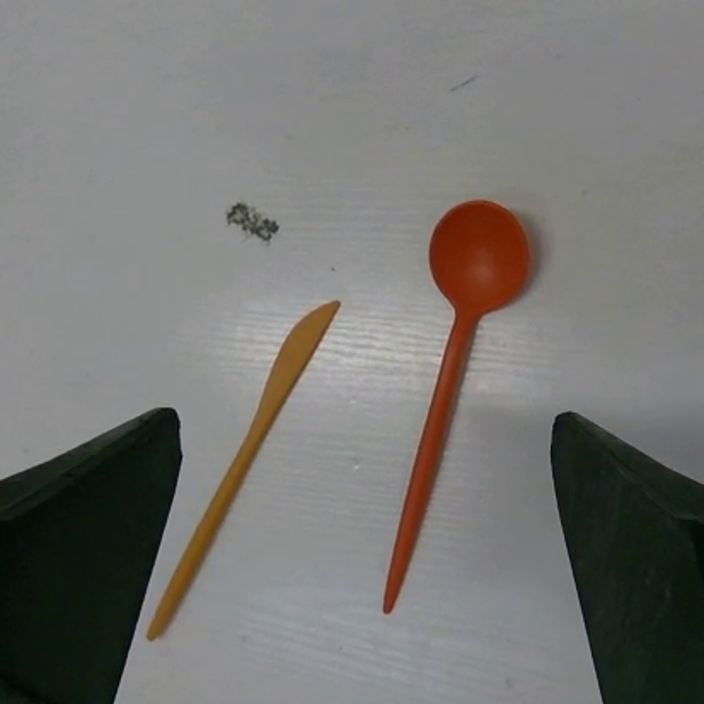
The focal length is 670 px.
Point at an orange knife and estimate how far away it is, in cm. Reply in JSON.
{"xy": [246, 466], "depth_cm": 31.0}
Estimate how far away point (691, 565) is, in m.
0.080
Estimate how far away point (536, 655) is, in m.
0.263
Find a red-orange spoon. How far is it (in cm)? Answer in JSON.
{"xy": [481, 258], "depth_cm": 26.8}
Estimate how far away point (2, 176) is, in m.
0.374
